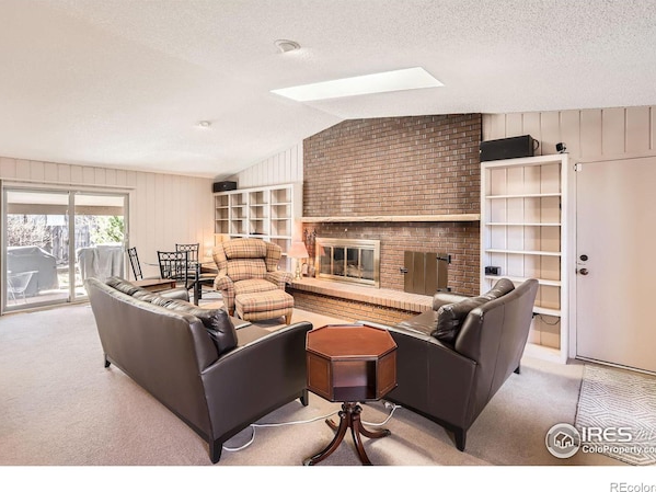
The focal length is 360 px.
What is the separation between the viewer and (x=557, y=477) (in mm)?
1720

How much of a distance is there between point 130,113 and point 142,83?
2.46ft

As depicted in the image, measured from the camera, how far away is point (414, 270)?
15.0ft

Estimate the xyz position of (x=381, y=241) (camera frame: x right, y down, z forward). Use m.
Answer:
(0.75, -0.06, 4.94)

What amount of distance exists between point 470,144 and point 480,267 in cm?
142

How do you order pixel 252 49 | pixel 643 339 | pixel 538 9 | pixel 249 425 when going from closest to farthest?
pixel 538 9 < pixel 249 425 < pixel 252 49 < pixel 643 339

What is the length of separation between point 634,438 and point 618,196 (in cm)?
209

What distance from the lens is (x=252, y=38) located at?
2491 mm

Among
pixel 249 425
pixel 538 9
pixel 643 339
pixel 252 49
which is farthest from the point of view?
pixel 643 339

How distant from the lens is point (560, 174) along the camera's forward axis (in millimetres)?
3489

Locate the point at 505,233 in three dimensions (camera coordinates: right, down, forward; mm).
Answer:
(1943, -132, 3889)

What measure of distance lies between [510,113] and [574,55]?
5.47 feet

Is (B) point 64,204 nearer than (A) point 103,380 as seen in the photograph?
No

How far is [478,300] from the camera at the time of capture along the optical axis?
7.62 feet

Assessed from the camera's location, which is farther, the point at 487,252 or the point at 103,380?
the point at 487,252

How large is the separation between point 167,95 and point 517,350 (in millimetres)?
4115

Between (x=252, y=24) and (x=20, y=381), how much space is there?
333 centimetres

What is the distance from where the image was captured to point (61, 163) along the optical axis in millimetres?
5473

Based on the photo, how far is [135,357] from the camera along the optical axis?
2.52 m

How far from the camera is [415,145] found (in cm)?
458

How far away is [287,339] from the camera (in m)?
2.30

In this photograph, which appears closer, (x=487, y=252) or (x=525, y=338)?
(x=525, y=338)

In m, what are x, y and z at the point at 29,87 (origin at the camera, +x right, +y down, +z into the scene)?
(-2.74, -1.45, 3.28)
